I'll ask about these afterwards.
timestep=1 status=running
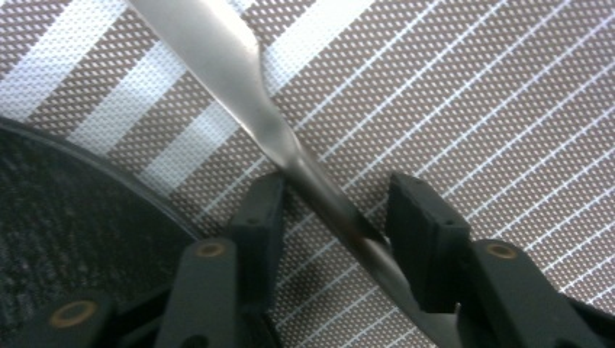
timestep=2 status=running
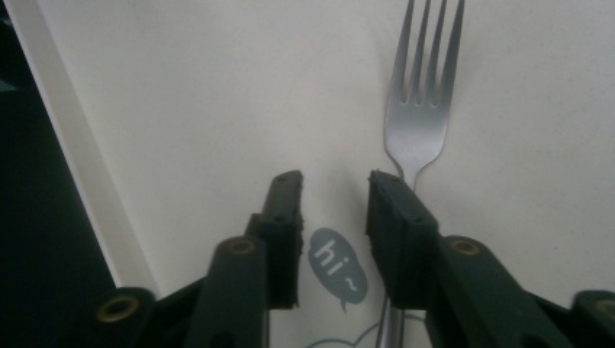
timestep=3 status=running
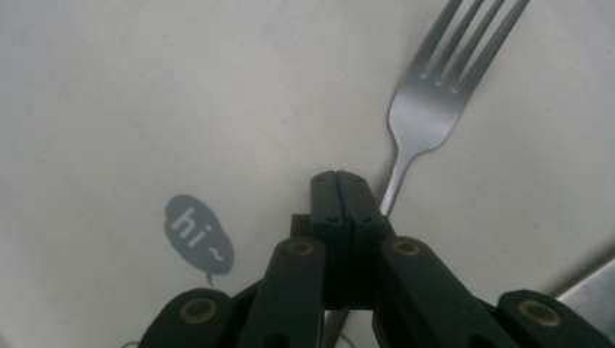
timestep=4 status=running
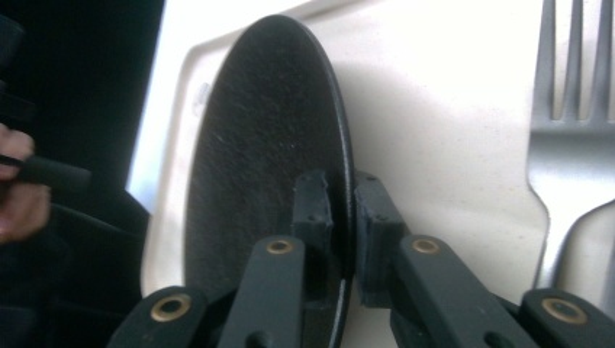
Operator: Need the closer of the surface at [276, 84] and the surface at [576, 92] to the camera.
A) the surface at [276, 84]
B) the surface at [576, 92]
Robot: B)
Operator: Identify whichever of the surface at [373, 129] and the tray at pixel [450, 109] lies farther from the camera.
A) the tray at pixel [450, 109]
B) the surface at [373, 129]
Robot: B)
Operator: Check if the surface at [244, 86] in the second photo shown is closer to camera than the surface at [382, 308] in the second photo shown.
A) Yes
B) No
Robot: B)
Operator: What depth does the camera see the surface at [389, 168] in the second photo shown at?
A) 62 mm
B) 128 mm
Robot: B)
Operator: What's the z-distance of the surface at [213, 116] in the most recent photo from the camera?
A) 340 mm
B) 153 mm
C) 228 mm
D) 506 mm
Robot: C)
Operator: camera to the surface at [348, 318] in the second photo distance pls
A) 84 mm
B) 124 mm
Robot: B)
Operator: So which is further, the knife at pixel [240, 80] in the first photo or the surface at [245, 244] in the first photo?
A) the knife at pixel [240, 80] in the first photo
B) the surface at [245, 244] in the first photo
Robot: A)
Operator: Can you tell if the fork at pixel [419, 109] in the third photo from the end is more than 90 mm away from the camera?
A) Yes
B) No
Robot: A)
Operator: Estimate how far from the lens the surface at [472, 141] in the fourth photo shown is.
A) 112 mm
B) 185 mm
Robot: A)
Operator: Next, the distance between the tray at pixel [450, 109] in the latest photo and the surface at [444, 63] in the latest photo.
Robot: 19 mm.
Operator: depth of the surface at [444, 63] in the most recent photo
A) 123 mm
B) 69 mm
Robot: A)
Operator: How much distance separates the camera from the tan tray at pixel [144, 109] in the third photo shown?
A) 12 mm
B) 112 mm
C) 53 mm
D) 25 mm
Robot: B)
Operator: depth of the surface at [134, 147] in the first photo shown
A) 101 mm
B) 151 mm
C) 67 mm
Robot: A)
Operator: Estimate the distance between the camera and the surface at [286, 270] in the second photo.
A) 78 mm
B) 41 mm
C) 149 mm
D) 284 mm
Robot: A)
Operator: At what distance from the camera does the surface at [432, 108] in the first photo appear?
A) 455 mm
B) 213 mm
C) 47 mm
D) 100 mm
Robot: D)
